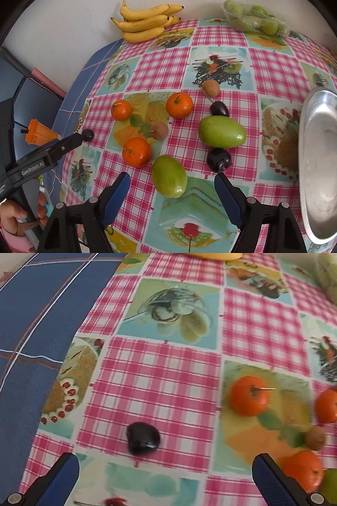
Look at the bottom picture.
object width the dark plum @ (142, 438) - 2.6 cm
